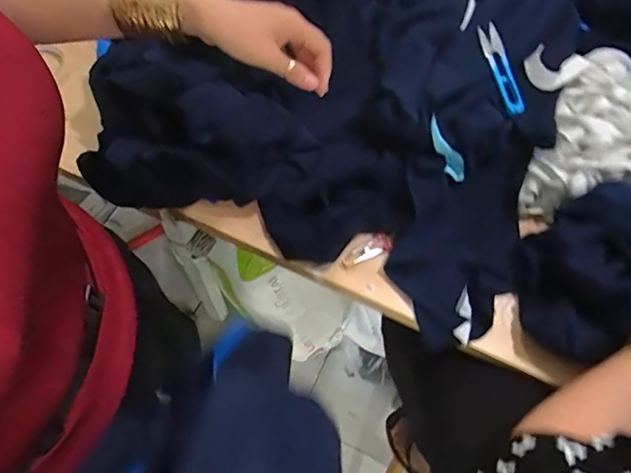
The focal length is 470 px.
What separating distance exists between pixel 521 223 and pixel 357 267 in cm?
23.6

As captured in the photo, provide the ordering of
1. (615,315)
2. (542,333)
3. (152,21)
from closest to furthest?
(152,21), (615,315), (542,333)

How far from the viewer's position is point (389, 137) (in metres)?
0.56

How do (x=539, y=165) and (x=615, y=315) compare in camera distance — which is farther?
(x=539, y=165)

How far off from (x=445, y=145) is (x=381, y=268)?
0.17 meters

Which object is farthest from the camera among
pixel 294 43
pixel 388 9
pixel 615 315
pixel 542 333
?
pixel 388 9

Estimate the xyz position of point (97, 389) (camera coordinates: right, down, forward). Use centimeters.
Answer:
(-16.6, 11.7, 35.4)

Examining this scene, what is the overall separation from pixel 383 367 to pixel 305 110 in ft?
2.64

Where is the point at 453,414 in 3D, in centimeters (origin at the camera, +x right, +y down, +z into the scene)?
(19.5, 25.1, 65.4)

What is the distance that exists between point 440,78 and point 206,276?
0.66 meters

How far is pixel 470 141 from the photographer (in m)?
0.55

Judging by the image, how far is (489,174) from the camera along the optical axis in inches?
22.91

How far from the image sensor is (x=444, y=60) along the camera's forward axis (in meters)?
0.57

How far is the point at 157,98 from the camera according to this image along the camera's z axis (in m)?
0.58

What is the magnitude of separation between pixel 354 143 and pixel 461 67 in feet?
0.52

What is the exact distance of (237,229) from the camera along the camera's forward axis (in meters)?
0.59

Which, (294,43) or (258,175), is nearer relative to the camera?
(294,43)

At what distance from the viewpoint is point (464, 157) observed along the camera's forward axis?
565mm

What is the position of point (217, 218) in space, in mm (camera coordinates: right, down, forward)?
(-125, -23, 596)

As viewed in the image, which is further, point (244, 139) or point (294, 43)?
point (244, 139)

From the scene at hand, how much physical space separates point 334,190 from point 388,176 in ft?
0.23

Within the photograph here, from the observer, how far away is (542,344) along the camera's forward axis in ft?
1.78

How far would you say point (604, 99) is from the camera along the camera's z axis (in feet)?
1.84
